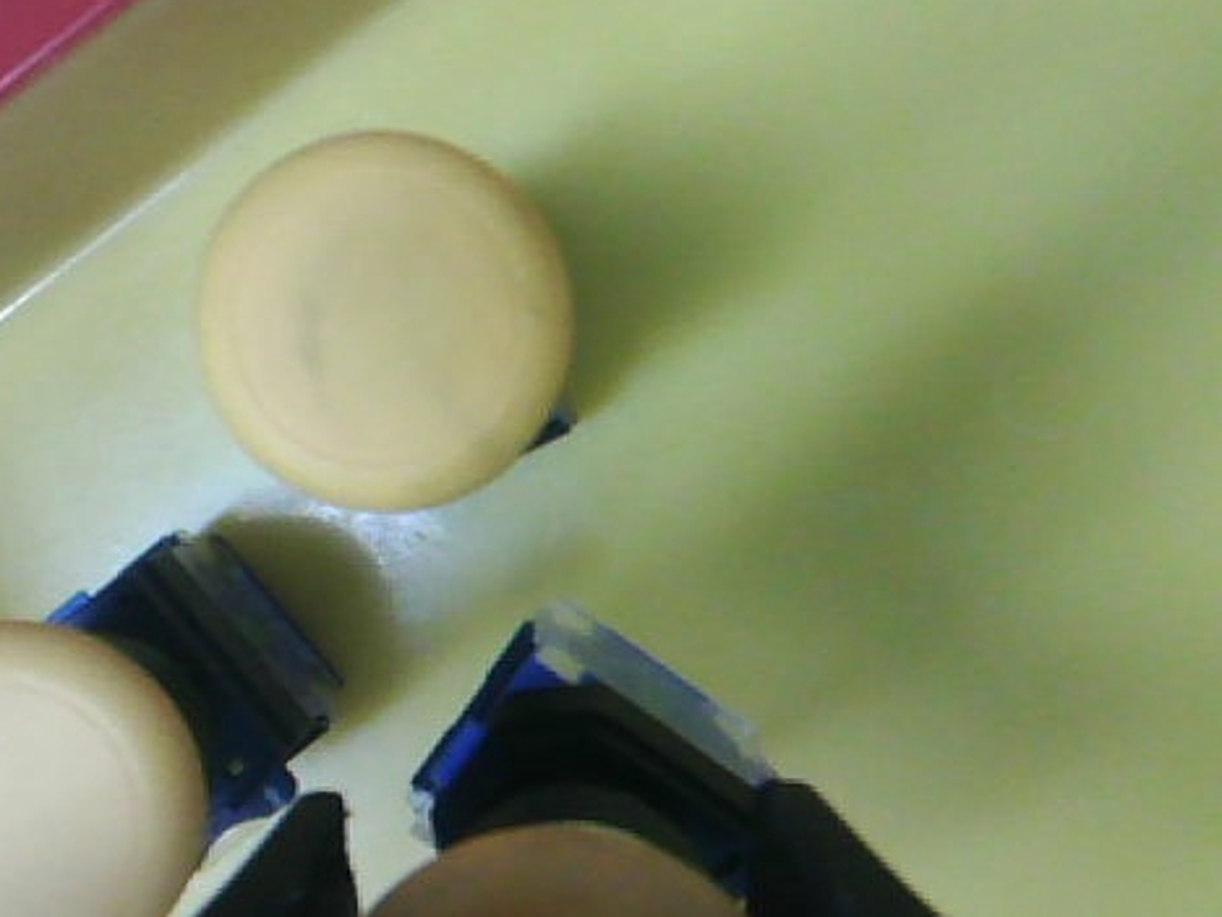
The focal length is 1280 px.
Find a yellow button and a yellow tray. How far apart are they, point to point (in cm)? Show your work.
Yellow button: pixel (385, 322), depth ≈ 12.9 cm
Yellow tray: pixel (977, 458), depth ≈ 20.6 cm
Offset in the image plane ≈ 8.5 cm
Depth offset = 20.6 - 12.9 = 7.7 cm
Total distance = √(offset in the image plane² + depth offset²) = √(8.5² + 7.7²) = 11.5 cm
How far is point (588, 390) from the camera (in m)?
0.206
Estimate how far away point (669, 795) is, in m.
0.132
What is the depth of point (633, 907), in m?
0.093
